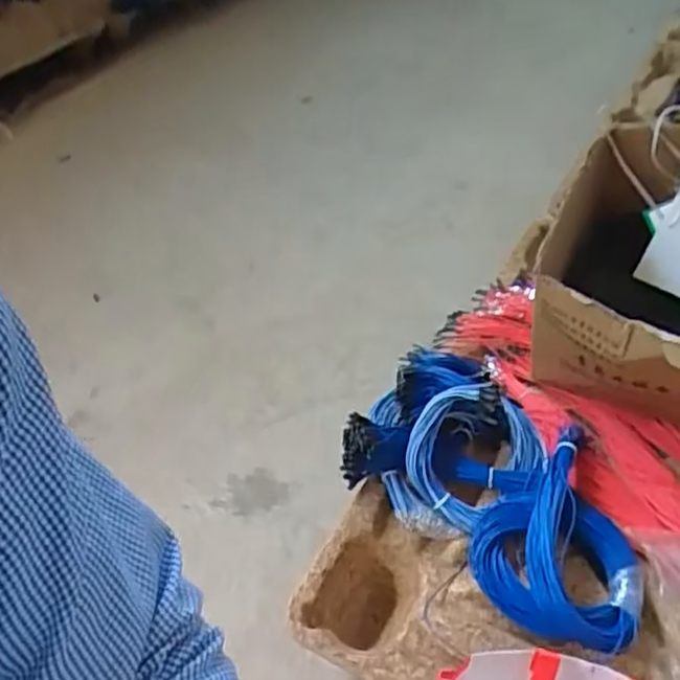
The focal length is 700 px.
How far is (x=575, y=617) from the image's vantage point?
90.8 cm

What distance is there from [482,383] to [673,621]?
16.19 inches

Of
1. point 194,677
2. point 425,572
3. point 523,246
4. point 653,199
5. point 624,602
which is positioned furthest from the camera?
point 523,246

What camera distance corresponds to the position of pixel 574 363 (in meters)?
1.073

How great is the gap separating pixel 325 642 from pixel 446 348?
575mm

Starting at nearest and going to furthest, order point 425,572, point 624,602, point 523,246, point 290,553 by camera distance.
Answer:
point 624,602 < point 425,572 < point 290,553 < point 523,246

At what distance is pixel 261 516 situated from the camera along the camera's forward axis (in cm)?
120.6

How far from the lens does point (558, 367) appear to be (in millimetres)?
1140

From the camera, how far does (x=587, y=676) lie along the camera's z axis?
0.759 m

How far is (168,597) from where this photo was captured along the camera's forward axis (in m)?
0.338

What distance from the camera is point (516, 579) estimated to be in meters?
0.950

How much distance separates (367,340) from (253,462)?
0.323 m

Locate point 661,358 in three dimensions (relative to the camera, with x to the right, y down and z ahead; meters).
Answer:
(0.420, 0.024, 0.909)

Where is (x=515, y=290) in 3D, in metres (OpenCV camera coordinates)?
(0.349, -0.099, 1.387)

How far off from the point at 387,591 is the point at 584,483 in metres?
0.341

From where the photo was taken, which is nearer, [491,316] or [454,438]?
[454,438]

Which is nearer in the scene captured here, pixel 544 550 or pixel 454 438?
pixel 544 550

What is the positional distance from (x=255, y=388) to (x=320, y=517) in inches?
13.59

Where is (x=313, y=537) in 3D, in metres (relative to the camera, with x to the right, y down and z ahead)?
(-0.045, 0.330, 1.166)

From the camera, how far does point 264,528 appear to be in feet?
3.906

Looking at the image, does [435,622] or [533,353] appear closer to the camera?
[435,622]

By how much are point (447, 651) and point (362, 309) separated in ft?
2.194

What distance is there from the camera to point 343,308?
54.76 inches
